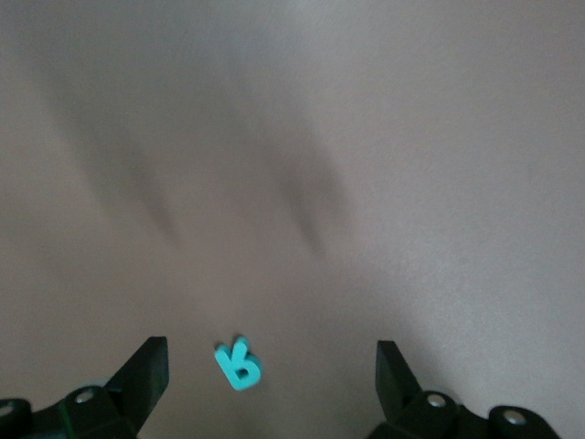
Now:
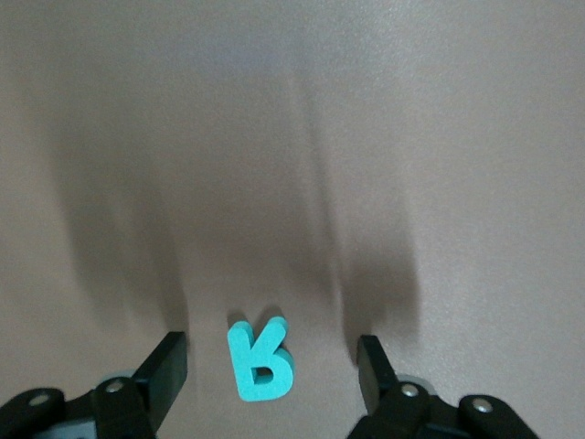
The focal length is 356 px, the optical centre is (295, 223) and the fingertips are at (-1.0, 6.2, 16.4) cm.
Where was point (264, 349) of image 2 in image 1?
[239, 359]
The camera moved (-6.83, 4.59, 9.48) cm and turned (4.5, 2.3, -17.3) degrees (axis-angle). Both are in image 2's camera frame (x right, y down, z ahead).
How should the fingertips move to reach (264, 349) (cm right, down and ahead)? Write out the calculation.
In image 1: (239, 359)
Lens distortion: small
With the camera's turn undone = (239, 359) rotated by (-4.5, -2.3, 17.3) degrees = (178, 367)
Shift in x = 178 - 264 = -86 px
Pixels from centre = 178 - 295 = -117 px
Depth = (focal length * move right - pixels from centre * move ahead) / shift = (356 * (-6.83) - (-117) * 9.48) / (-86) = (-2431.48 - (-1109.16)) / (-86) = -1322.32 / (-86) = 15.4 cm
Right of the camera = (x - centre x) * depth / focal length = (264 - 295) * 15.4 / 356 = -1.3 cm
Down from the camera = (y - centre y) * depth / focal length = (349 - 223) * 15.4 / 356 = 5.5 cm
From the fingertips = (right, down, depth) - fingertips = (-1.3, 5.5, 15.4) - (-1.0, 6.2, 16.4) = (-0.3, -0.7, -1.0) cm
Would the fingertips close on that exact spot? yes
